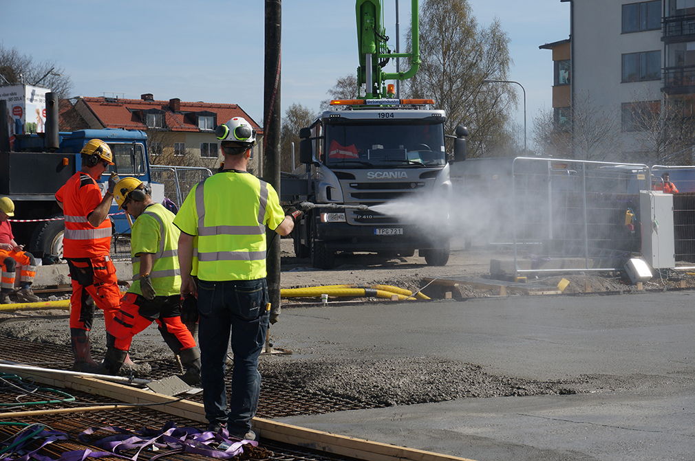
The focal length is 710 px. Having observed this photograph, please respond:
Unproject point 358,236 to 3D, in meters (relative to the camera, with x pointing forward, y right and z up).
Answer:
(14.33, 0.22, -0.12)

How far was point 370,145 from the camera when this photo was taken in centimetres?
1418

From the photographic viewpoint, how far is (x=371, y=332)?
8.31 m

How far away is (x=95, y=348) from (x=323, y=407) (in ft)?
10.7

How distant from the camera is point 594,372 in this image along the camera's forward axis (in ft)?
19.9

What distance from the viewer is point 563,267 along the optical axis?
13.0m

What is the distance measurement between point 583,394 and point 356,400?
1718 millimetres

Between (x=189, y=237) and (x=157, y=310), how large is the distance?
154 cm

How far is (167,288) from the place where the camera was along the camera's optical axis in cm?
555

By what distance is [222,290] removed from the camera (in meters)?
4.04

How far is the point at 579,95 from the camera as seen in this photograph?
37.9 meters

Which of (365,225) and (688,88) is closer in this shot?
(365,225)

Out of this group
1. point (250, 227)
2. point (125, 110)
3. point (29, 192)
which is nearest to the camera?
point (250, 227)

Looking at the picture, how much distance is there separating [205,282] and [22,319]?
6277mm

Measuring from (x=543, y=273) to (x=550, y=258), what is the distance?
1.16ft

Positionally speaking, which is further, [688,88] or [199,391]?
[688,88]

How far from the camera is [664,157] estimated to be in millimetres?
31156

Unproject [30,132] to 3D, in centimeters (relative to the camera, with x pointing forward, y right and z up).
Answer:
(1520, -678, 211)

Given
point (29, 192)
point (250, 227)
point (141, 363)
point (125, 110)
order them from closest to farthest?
point (250, 227)
point (141, 363)
point (29, 192)
point (125, 110)

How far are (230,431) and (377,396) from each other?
5.03 feet

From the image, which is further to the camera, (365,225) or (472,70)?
(472,70)

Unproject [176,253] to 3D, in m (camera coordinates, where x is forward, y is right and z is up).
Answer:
(5.76, -1.39, -0.19)

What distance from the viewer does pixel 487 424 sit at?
4.54m
